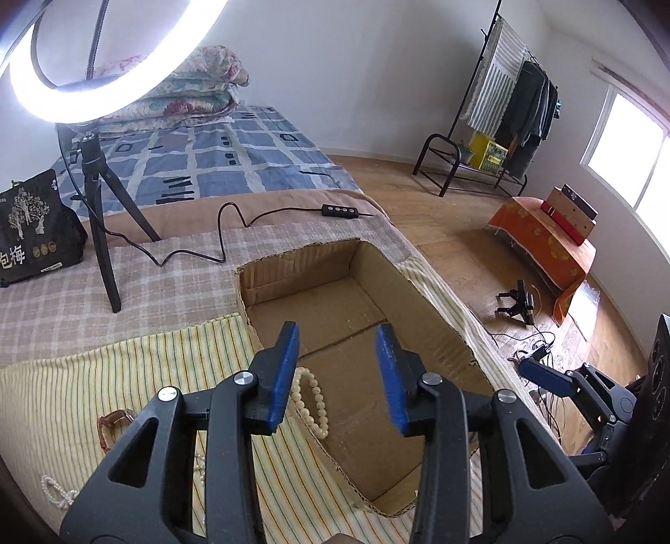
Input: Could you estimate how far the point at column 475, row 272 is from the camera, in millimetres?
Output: Approx. 1055 mm.
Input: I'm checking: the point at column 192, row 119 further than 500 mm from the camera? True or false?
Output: True.
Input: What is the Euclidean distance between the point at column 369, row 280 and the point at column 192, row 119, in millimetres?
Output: Approx. 895 mm.
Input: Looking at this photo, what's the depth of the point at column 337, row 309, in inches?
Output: Approx. 11.8 in.
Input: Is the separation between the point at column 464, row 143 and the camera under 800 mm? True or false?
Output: False.
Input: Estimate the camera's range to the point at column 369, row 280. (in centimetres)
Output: Approx. 32.0 cm.
